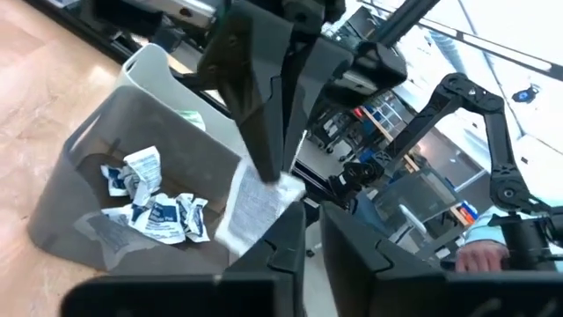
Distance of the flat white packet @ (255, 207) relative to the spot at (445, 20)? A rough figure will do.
4631 mm
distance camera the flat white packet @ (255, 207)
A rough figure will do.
142 mm
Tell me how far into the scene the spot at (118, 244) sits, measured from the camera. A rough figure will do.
198 mm
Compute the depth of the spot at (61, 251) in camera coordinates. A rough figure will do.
196 mm
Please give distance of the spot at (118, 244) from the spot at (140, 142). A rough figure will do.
128 mm
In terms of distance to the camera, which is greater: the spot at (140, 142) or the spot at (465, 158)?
The spot at (465, 158)
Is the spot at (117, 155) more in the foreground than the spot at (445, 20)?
Yes
